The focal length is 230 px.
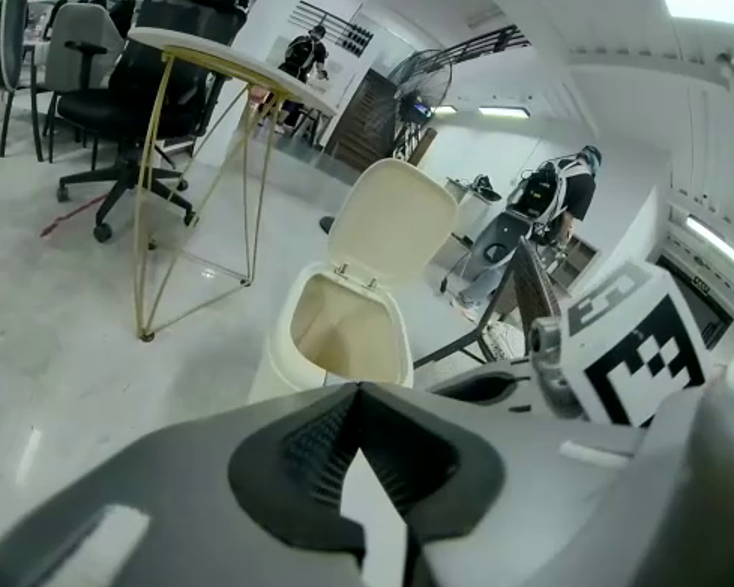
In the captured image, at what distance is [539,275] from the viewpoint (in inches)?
17.54

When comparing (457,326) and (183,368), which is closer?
(183,368)

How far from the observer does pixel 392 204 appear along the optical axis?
1.155 ft

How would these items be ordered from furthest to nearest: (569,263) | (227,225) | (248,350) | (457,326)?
(569,263)
(457,326)
(227,225)
(248,350)

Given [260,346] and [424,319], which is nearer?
[260,346]

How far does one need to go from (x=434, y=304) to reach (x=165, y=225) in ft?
5.528

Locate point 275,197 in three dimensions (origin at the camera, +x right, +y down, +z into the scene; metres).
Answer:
(-0.702, -0.731, 1.565)

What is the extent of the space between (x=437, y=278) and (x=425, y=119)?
143.0cm

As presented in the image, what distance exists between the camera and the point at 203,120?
639 millimetres

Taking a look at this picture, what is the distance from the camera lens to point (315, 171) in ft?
5.745

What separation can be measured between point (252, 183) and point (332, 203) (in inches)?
28.44

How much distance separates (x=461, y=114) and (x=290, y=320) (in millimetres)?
6418

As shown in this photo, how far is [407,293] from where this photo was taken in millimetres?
1552

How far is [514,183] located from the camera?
3038mm

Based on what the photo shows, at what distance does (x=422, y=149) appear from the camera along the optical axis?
10.996 ft

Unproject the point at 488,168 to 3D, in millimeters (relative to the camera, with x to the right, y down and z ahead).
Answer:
(2254, -2245, 3523)

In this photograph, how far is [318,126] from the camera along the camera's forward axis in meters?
2.897

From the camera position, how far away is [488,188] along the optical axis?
9.839 feet

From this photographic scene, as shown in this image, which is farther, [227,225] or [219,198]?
[219,198]

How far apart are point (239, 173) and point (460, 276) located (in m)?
2.603

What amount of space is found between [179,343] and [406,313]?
111.3 cm

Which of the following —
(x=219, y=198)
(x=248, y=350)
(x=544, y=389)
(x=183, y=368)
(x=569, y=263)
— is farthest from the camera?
(x=569, y=263)

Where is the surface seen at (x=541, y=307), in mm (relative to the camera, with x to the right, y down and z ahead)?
(376, 35, 426)
